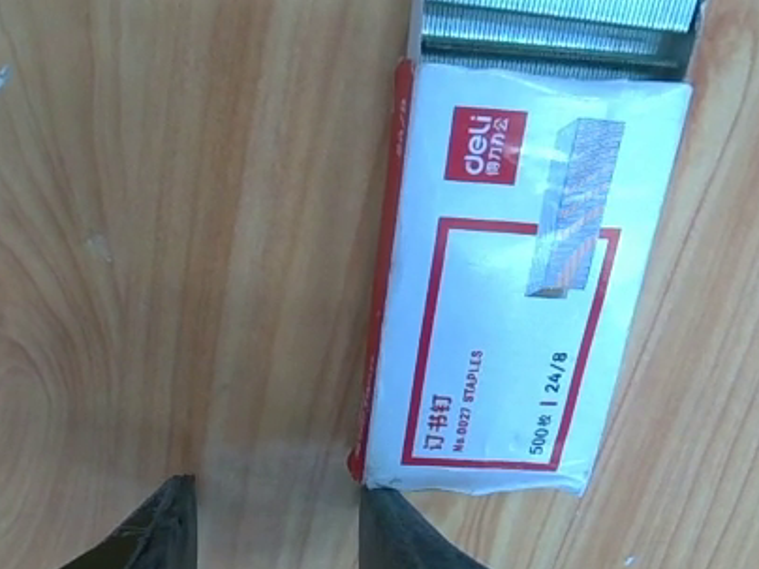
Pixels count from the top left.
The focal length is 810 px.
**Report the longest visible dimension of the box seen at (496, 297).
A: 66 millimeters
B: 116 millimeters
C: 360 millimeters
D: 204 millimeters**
A

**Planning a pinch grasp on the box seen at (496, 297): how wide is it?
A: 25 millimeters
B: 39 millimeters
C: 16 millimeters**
B

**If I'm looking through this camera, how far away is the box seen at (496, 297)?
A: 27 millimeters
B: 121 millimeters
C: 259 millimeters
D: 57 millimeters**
B

